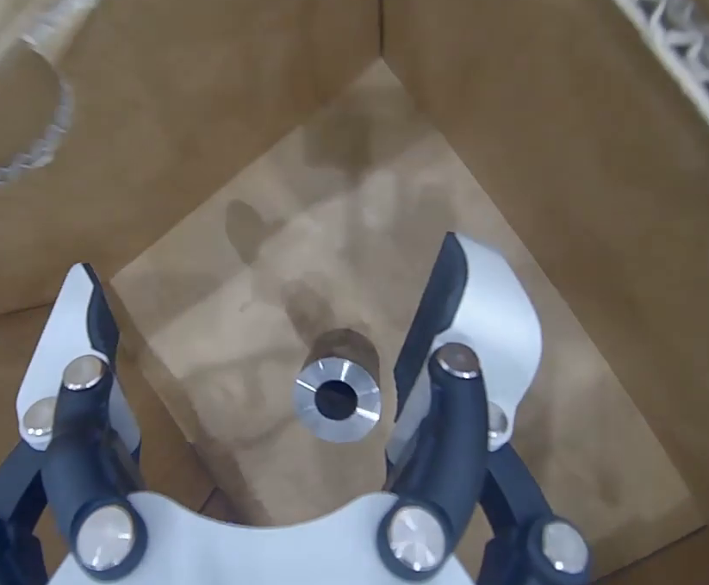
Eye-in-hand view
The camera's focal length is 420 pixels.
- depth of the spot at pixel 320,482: 24.8 cm.
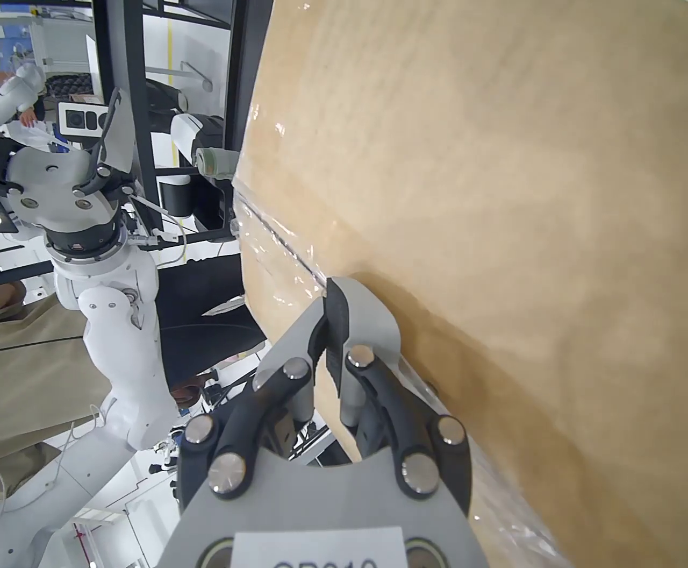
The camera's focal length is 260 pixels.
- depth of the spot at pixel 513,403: 8.5 cm.
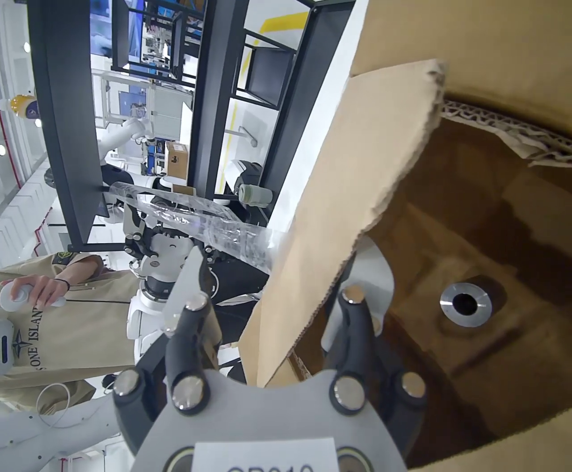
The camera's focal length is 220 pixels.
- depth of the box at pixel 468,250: 21.0 cm.
